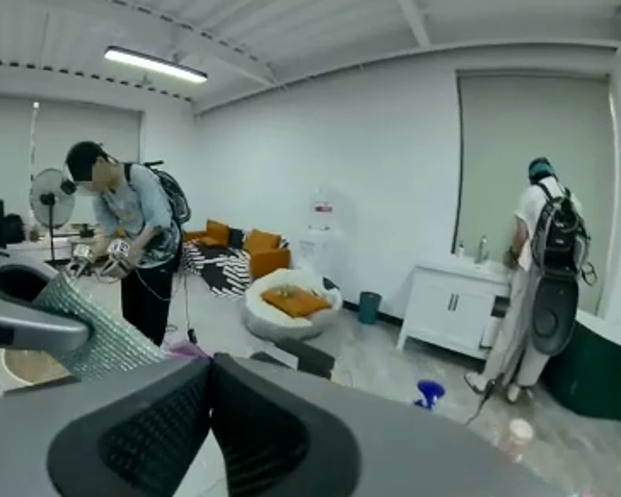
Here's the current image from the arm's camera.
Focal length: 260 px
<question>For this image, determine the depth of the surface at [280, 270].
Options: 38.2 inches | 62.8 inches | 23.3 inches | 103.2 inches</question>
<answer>103.2 inches</answer>
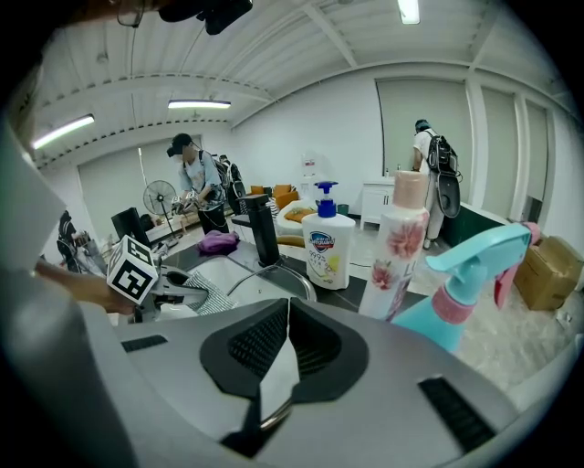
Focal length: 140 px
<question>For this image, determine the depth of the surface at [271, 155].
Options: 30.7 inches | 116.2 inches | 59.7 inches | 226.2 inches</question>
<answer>116.2 inches</answer>
